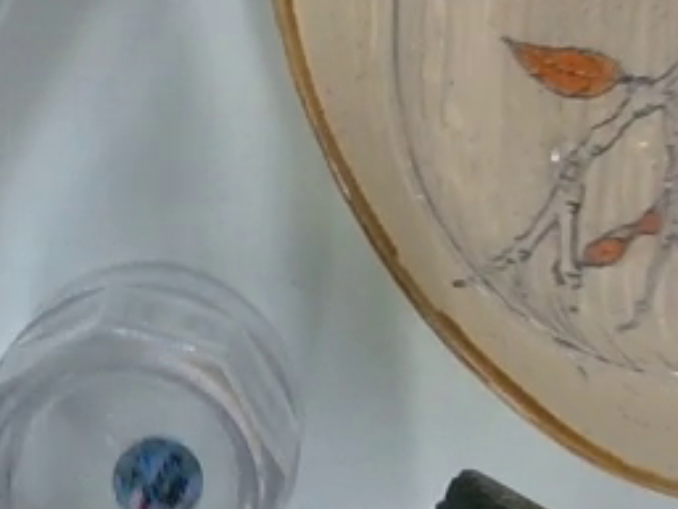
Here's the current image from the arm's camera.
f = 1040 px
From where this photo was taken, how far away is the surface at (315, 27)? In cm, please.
18.9 centimetres
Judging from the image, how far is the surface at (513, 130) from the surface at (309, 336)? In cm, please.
5.6 centimetres
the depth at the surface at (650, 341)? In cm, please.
20.6 centimetres
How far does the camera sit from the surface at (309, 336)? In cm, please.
21.4 centimetres
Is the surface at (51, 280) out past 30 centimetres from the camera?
no
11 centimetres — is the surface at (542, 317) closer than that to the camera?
no
